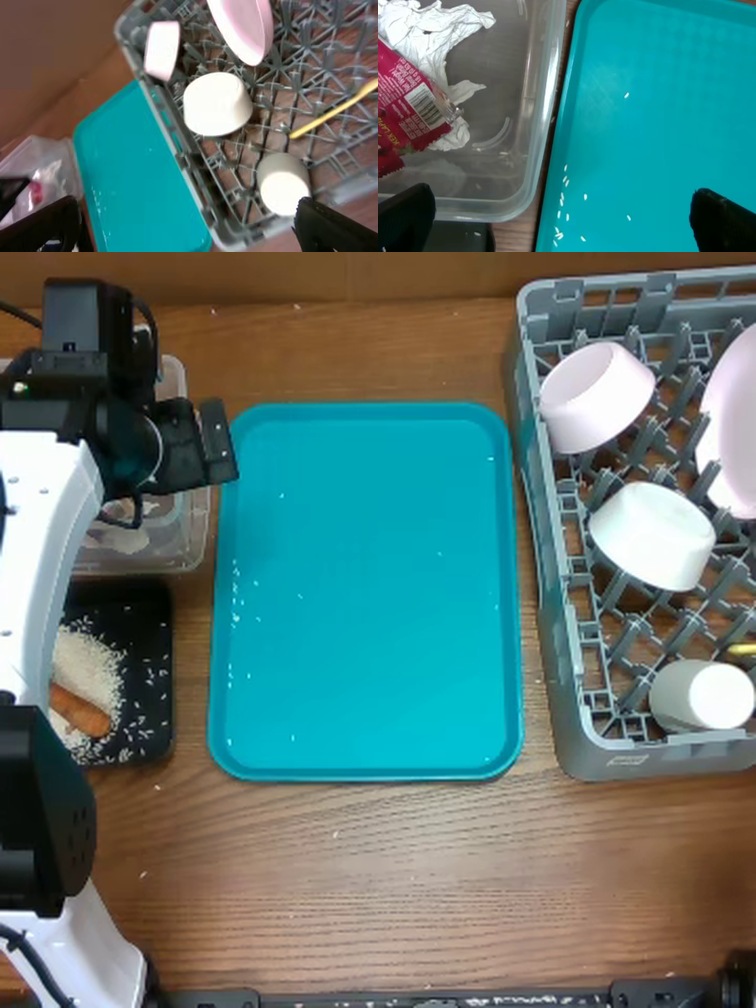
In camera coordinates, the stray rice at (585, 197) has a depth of 0.25 m.
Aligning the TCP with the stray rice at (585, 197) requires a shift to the right.
